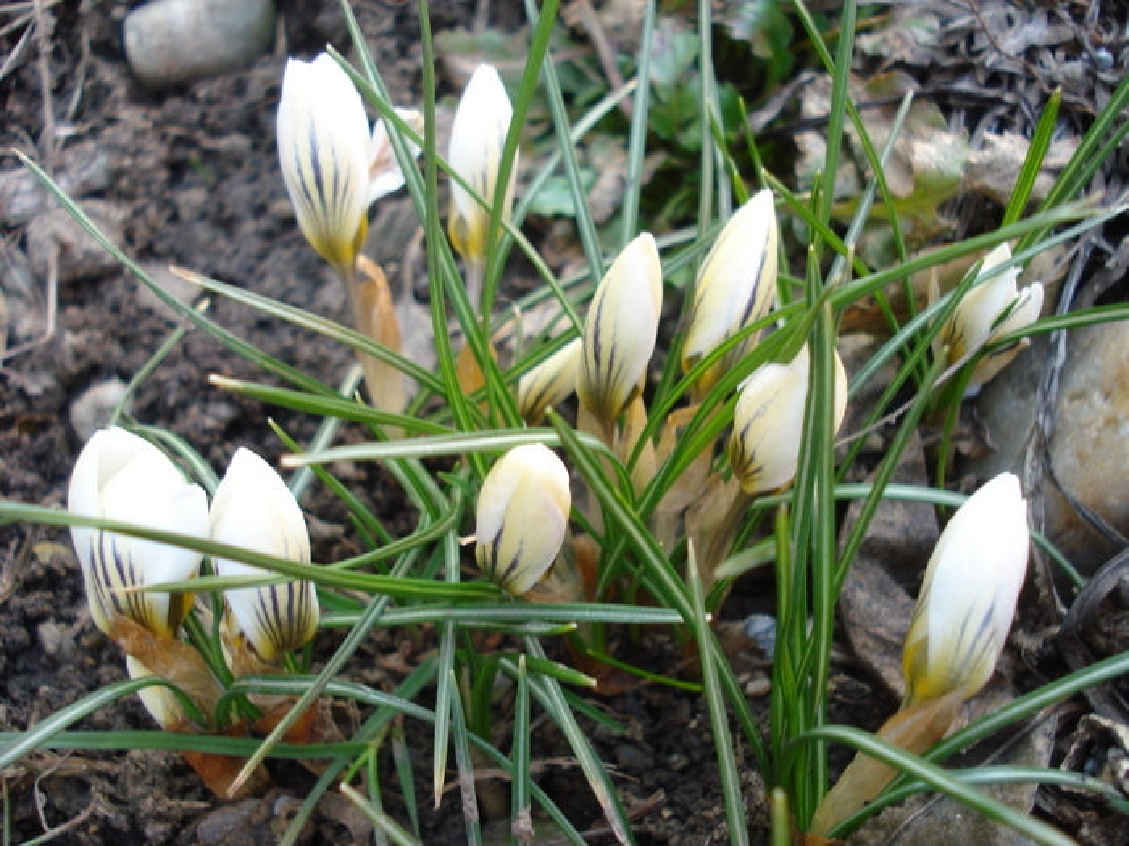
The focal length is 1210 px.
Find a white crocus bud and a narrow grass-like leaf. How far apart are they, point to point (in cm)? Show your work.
White crocus bud: pixel (968, 595), depth ≈ 17.7 cm
Narrow grass-like leaf: pixel (718, 711), depth ≈ 18.0 cm
Offset in the image plane ≈ 4.1 cm
Depth offset = 18.0 - 17.7 = 0.3 cm
Distance = √(offset in the image plane² + depth offset²) = √(4.1² + 0.3²) = 4.1 cm
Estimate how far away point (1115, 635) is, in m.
0.214
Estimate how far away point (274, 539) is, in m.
0.188
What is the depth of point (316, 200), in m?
0.238
